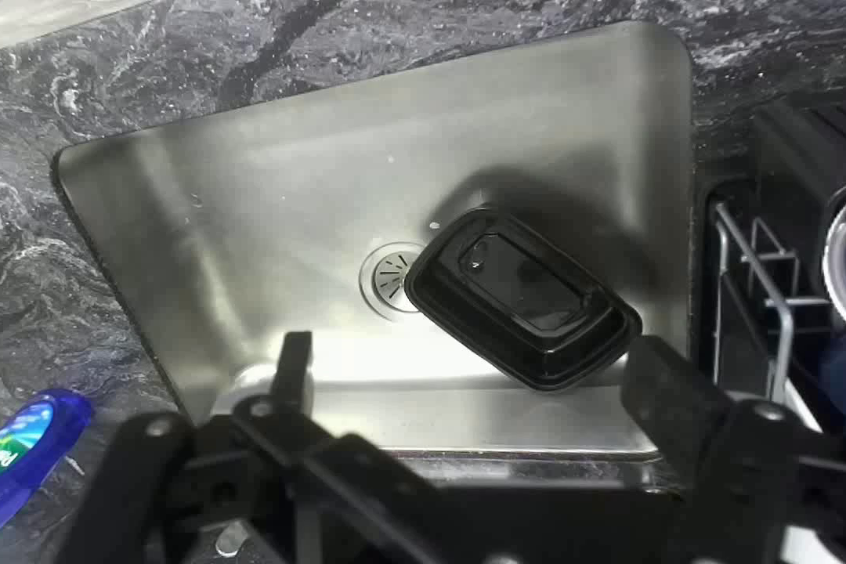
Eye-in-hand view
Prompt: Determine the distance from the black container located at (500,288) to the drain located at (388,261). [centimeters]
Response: approximately 13.1 centimeters

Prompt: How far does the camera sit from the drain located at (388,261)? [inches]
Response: approximately 26.4 inches

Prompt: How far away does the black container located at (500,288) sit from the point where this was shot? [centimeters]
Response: approximately 63.7 centimeters

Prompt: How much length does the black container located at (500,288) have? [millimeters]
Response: approximately 225 millimeters

